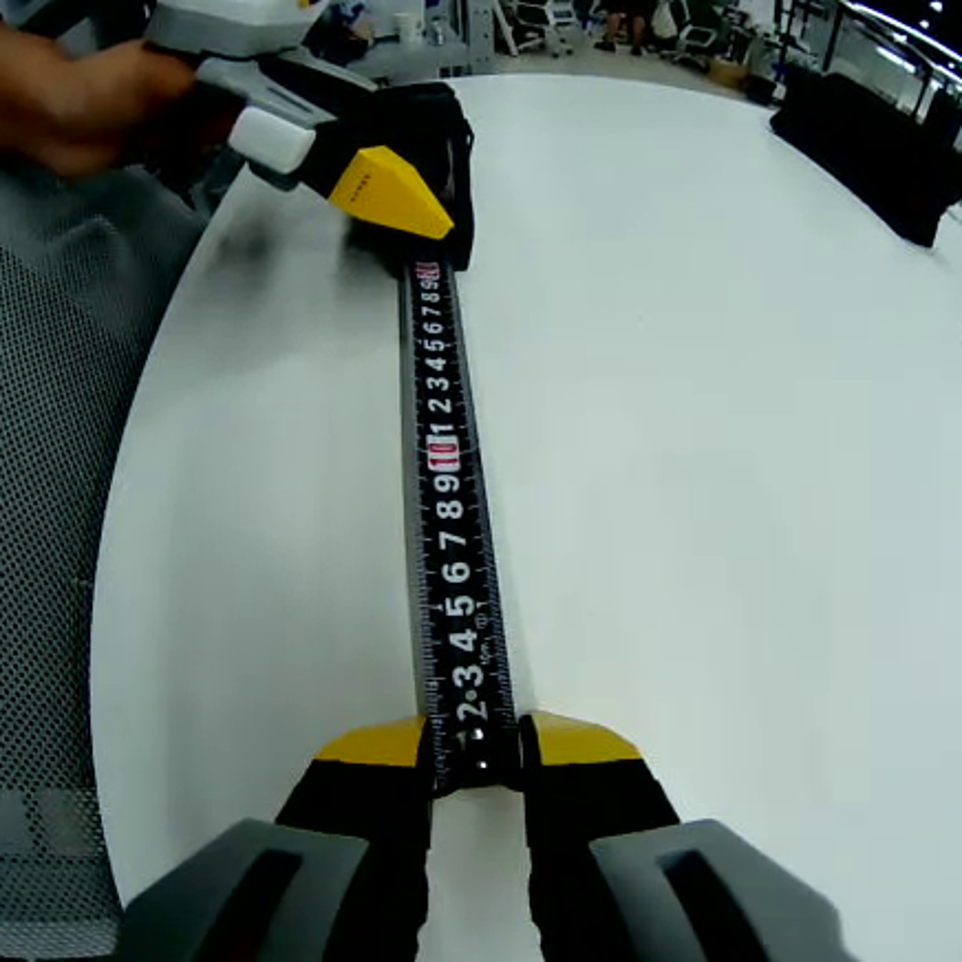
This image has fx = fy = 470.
The real-world width of the tape measure is close to 2.3 cm.
